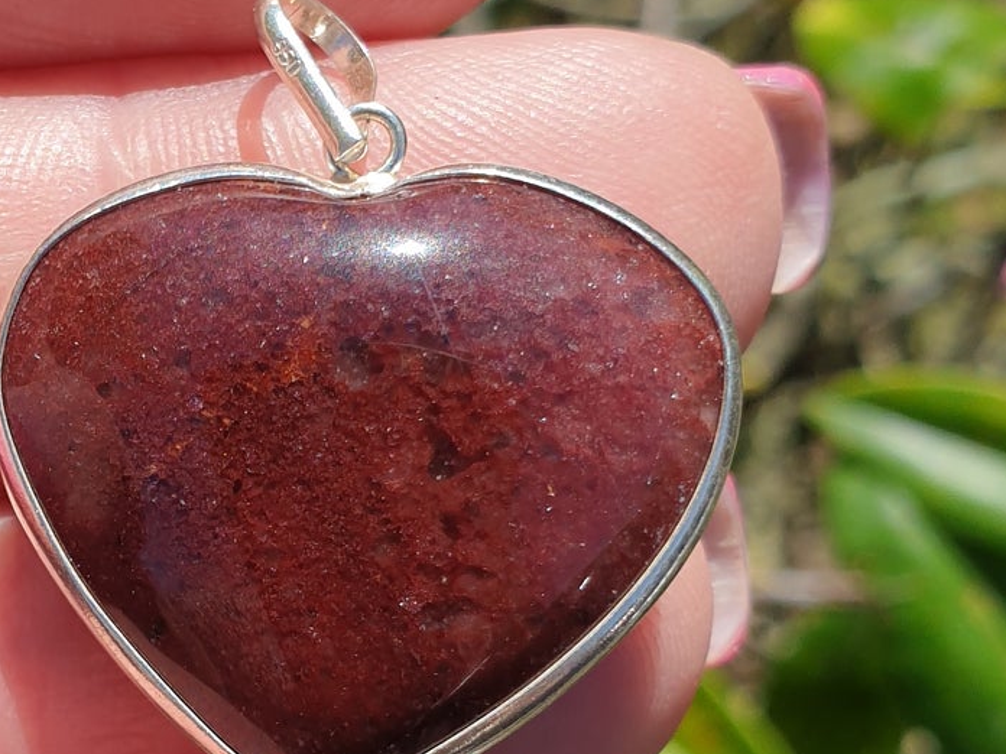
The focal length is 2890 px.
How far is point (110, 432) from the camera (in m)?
0.105
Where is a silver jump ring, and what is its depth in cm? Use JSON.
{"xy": [330, 80], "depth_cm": 11.0}
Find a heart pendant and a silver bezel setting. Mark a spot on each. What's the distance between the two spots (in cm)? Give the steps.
Heart pendant: at (360, 439), depth ≈ 10.3 cm
Silver bezel setting: at (538, 682), depth ≈ 10.4 cm
Offset in the image plane ≈ 1.1 cm
Depth offset = 10.4 − 10.3 = 0.1 cm
Straight-line distance = √(offset in the image plane² + depth offset²) = √(1.1² + 0.1²) = 1.1 cm
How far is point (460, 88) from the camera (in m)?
0.112
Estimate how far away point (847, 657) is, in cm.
13.5
